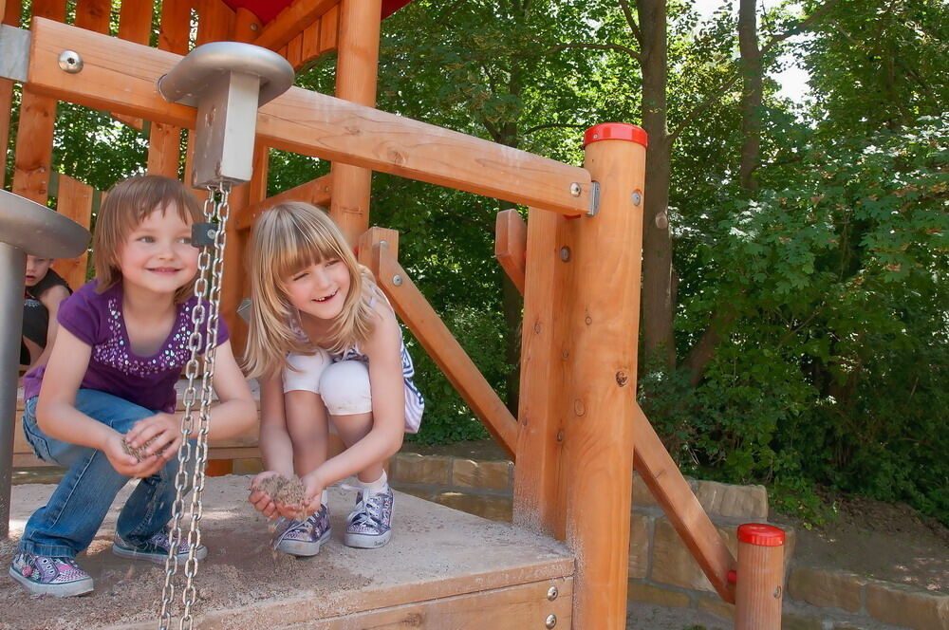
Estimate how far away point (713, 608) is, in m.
4.816
